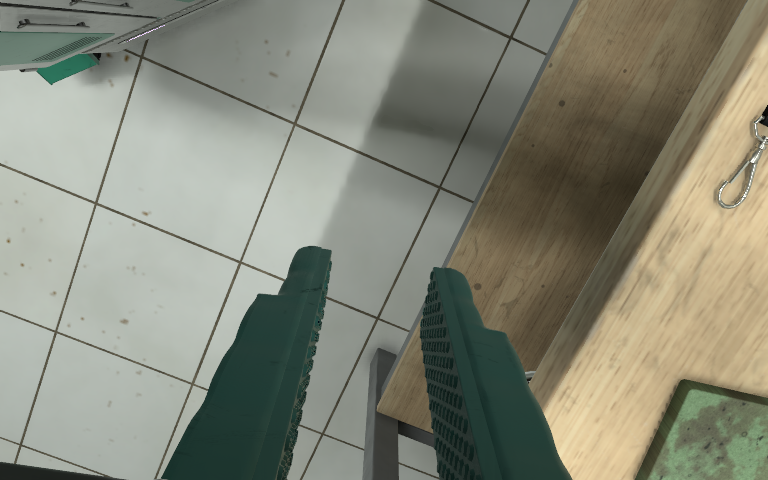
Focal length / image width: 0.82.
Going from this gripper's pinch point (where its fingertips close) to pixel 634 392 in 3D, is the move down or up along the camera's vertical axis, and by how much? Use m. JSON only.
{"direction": "down", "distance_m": 0.068}

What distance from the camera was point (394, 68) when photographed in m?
1.152

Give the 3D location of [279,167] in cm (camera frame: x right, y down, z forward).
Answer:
(-20.0, -13.9, 120.8)

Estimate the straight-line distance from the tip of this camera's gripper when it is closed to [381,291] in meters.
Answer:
1.076

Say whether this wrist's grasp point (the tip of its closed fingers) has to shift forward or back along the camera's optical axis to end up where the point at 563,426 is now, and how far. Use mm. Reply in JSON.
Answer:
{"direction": "forward", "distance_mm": 152}

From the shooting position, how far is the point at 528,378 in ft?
1.505

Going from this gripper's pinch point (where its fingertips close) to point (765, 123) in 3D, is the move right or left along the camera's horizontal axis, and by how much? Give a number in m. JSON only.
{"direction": "right", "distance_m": 0.186}

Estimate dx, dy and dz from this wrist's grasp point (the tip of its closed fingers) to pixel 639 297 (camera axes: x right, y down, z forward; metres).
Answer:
(0.138, 0.014, 0.128)

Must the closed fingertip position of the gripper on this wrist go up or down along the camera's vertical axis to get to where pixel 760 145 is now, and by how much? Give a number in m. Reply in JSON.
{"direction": "up", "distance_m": 0.063}

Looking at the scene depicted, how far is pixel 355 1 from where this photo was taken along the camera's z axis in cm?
112.0

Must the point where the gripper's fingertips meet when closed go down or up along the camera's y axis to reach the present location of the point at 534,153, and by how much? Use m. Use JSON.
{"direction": "up", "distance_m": 0.147}

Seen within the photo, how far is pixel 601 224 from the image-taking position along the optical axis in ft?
3.214

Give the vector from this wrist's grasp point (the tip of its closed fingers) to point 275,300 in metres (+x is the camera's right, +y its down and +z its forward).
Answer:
(-0.024, -0.002, -0.051)

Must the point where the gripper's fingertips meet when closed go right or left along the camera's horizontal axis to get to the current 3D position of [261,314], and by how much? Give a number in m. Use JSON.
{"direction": "left", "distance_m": 0.026}

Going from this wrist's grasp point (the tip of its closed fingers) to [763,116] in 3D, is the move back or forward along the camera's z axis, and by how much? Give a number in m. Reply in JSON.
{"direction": "forward", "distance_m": 0.096}

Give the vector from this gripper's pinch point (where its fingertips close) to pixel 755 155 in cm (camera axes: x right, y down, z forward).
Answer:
(18.4, -5.8, 10.0)

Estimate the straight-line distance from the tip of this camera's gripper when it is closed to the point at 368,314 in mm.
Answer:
1097

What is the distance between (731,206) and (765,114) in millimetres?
46
